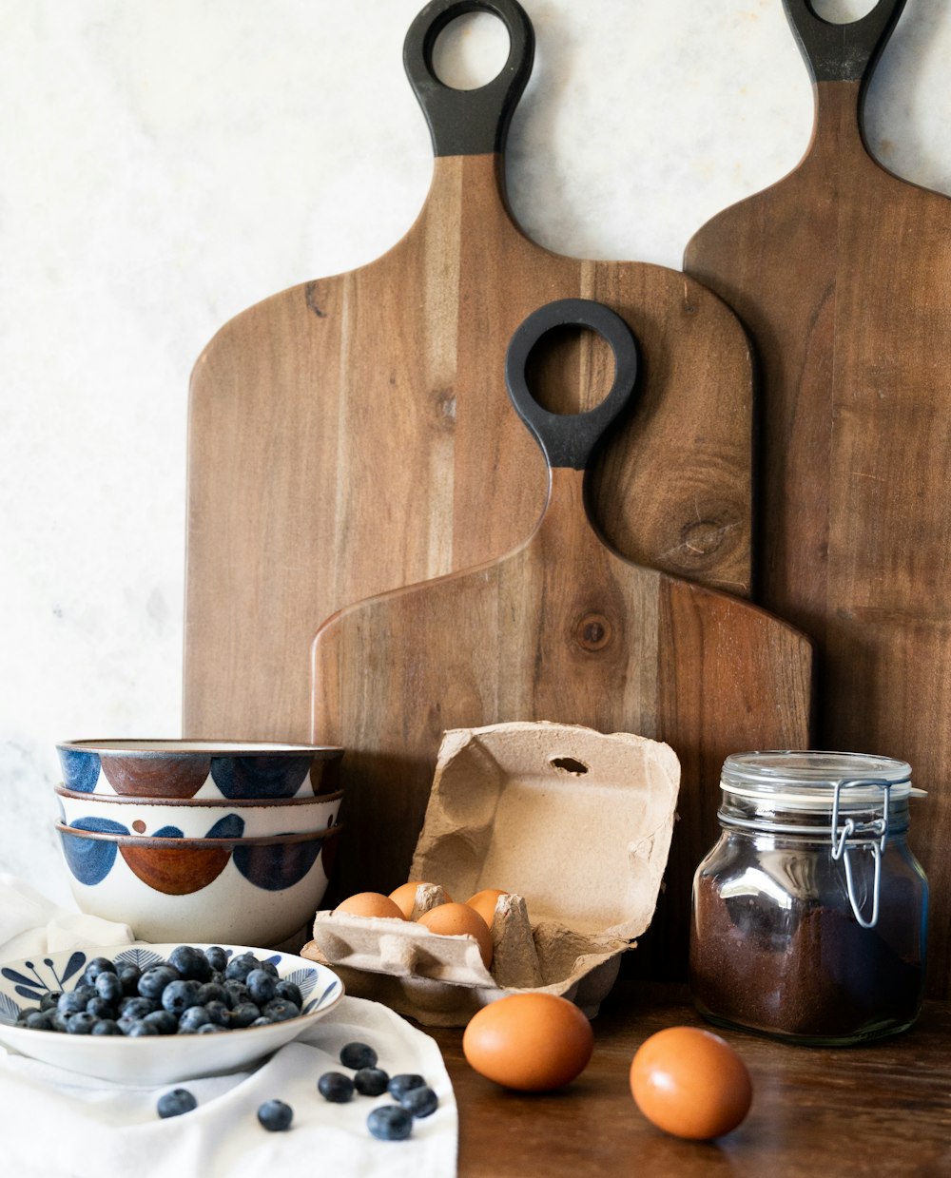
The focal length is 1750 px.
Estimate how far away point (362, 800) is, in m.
0.98
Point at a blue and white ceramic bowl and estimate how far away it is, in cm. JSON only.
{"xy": [196, 816], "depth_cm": 87.4}
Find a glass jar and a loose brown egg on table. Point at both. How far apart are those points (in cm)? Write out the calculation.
Glass jar: pixel (811, 900), depth ≈ 80.3 cm
Loose brown egg on table: pixel (530, 1041), depth ≈ 72.3 cm
Gap in the image plane ≈ 13.9 cm
Depth gap = 80.3 - 72.3 = 8.0 cm
Straight-line distance = √(gap in the image plane² + depth gap²) = √(13.9² + 8.0²) = 16.0 cm
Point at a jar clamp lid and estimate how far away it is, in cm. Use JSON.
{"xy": [821, 797], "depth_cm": 81.4}
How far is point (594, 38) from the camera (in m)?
1.01
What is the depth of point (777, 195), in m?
0.96
